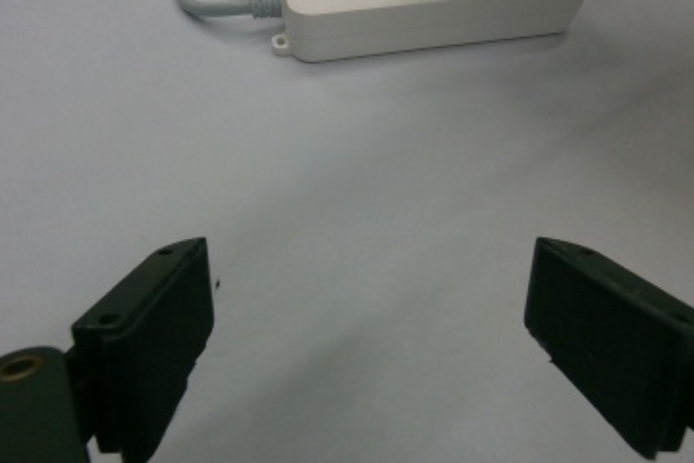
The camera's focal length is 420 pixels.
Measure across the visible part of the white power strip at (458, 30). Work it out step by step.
True size ≈ 15.7 cm
Edges: (286, 30), (561, 30)
Size in pixels = 561 - 286 = 275 px
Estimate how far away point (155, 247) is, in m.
0.16
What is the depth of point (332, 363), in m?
0.14
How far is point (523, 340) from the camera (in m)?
0.15
